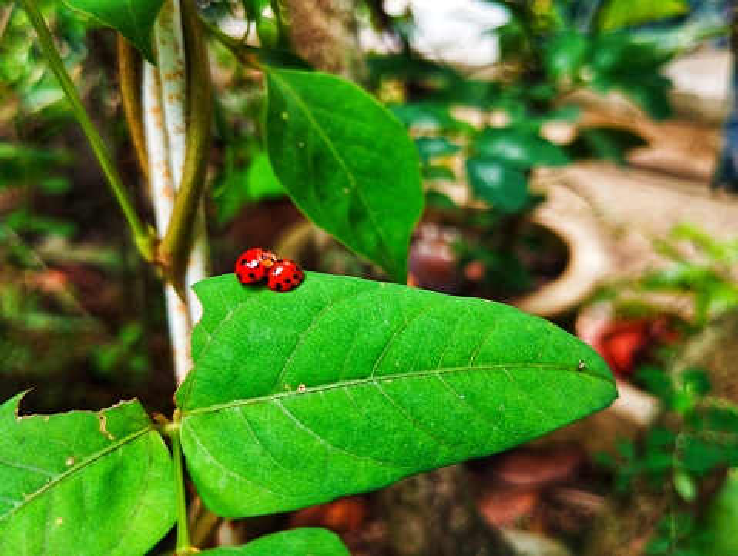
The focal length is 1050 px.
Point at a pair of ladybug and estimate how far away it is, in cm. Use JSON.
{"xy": [268, 270], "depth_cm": 17.0}
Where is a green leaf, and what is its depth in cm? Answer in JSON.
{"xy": [364, 387], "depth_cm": 15.9}
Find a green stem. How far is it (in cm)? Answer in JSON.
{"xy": [181, 490], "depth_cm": 15.8}
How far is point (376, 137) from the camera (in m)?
0.201
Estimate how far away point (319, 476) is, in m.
0.154
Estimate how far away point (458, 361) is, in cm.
15.9
